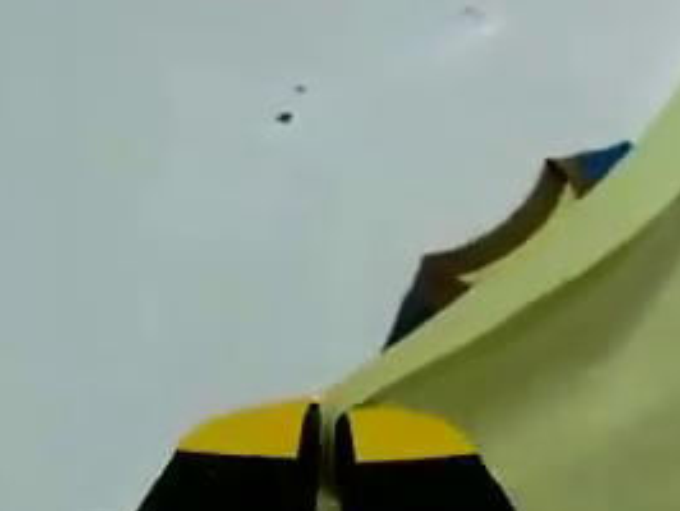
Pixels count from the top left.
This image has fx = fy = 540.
What is the direct line distance between point column 533, row 121 and the table at column 67, row 159, in cm? Answer in JSON. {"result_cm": 32.3}
What is the direct line distance between point column 474, row 277 and point column 405, row 24, in cm? Answer in JSON. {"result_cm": 26.8}
What is the direct line distance between point column 285, row 312 and point column 292, row 392, in cm? Answer in JSON. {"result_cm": 4.2}
What is the direct line distance between point column 170, row 318 and point column 141, row 195, in cm? Answer in JSON. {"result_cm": 9.0}
Could you estimate how far point column 533, row 121 is from the camera, in cm? Answer in JSON. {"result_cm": 35.7}
What depth does the camera see the table at column 67, row 159 at, in cm? Answer in JSON. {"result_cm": 32.8}
When you look at this photo, can you tell me which of the two, point column 292, row 392 or point column 141, row 195, is positioned farther away from the camera that took it? Answer in JSON. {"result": "point column 141, row 195"}
Find the distance between point column 285, row 312 and the camera. Give it in cm. Answer in JSON. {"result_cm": 26.5}
